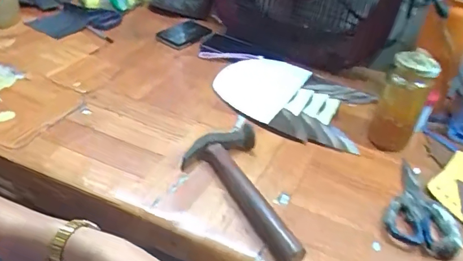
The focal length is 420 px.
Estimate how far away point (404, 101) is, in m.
0.59
